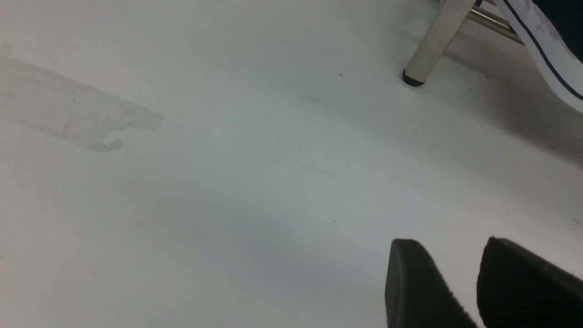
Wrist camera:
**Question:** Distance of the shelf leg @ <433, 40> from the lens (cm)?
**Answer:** 34.7 cm

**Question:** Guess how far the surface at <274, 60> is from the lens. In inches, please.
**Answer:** 13.3 in

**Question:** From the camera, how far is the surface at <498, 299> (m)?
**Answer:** 0.108 m

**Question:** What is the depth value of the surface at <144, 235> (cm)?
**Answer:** 20.6 cm

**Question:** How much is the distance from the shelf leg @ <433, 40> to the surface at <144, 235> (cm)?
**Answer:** 27.7 cm

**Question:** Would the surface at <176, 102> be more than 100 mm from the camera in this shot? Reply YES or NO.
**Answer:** YES

